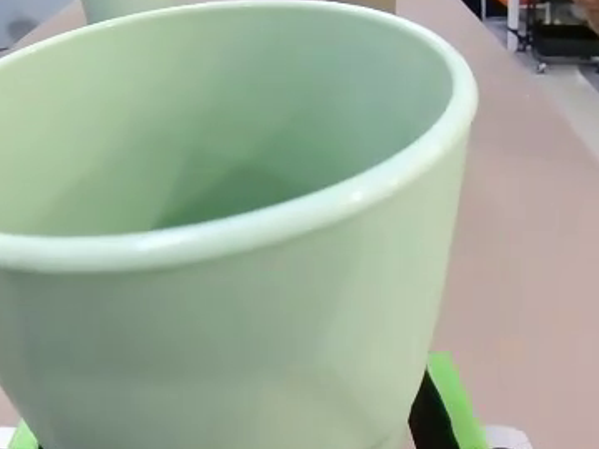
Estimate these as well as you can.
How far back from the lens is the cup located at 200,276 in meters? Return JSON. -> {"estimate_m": 0.052}
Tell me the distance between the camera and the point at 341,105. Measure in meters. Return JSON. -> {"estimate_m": 0.112}
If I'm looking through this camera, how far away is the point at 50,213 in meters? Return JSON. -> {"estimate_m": 0.109}
